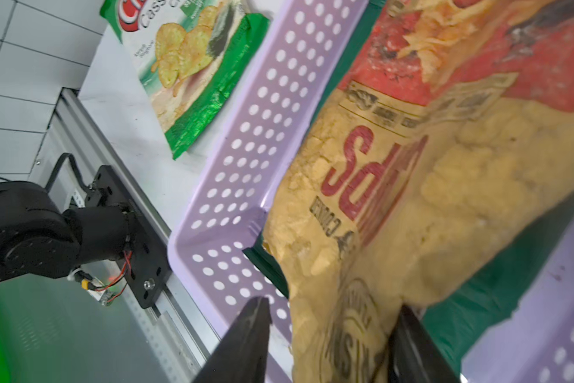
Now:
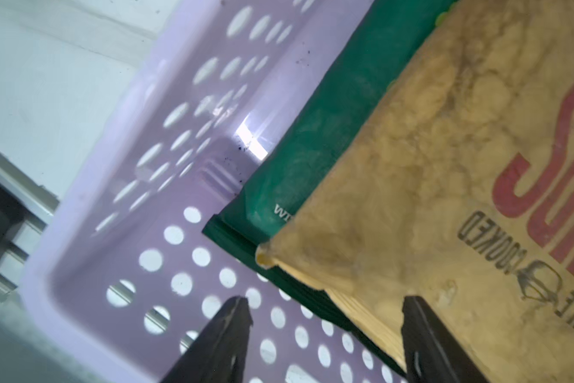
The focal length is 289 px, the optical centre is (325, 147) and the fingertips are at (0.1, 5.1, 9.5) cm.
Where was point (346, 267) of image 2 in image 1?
[278, 245]
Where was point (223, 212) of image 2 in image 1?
[254, 245]
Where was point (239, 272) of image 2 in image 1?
[253, 272]
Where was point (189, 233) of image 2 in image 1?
[233, 250]
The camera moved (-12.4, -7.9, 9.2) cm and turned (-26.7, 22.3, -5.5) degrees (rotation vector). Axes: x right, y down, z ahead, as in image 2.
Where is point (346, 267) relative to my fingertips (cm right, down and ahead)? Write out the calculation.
Match in image 1: (278, 245)
Lens distortion: small
Without the rotation = (278, 245) rotated by (26.7, -22.3, 5.5) degrees = (147, 98)
Parallax in x = 147 − 346 = -199 px
Pixels from centre = 147 − 325 = -178 px
Depth = (focal length × move right − pixels from centre × move ahead) ÷ parallax = (289 × (-12.4) − (-178) × 9.2) ÷ (-199) = (-3583.6 − (-1637.6)) ÷ (-199) = -1946 ÷ (-199) = 9.8 cm
Right of the camera ≈ 0.7 cm
Down from the camera ≈ 3.8 cm
Offset = (right, down, depth) − fingertips = (0.7, 3.8, 9.8) − (0.1, 5.1, 9.5) = (0.6, -1.3, 0.3) cm
Would closing now pinch that exact spot? maybe
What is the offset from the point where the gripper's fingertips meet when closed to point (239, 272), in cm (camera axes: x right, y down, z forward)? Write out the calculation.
Match in image 1: (253, 272)
Lens distortion: small
Without the rotation = (253, 272) rotated by (26.7, -22.3, 5.5) degrees = (118, 124)
Parallax in y = 124 − 272 = -148 px
Pixels from centre = 124 − 147 = -23 px
Depth = (focal length × move down − pixels from centre × move ahead) ÷ parallax = (289 × (-7.9) − (-23) × 9.2) ÷ (-148) = (-2283.1 − (-211.6)) ÷ (-148) = -2071.5 ÷ (-148) = 14.0 cm
Right of the camera ≈ -4.1 cm
Down from the camera ≈ 5.6 cm
Offset = (right, down, depth) − fingertips = (-4.1, 5.6, 14.0) − (0.1, 5.1, 9.5) = (-4.2, 0.5, 4.5) cm
Would closing now pinch that exact spot? no
